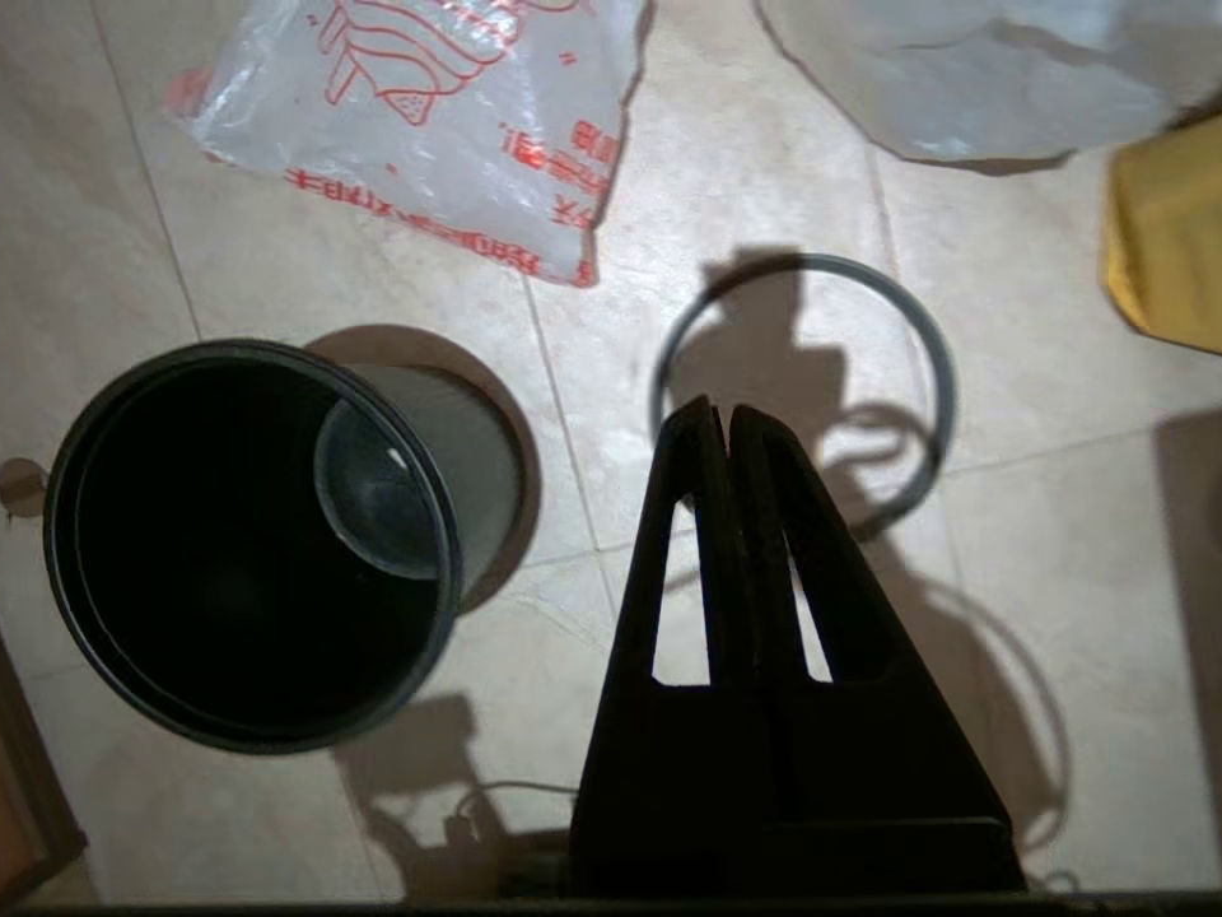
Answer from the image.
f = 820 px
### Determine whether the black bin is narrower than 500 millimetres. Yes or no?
yes

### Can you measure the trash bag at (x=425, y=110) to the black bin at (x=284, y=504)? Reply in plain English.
346 millimetres or so.

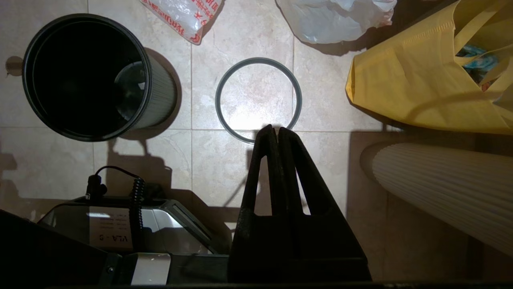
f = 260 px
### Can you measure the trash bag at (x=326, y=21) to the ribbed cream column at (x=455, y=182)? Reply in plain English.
445 millimetres or so.

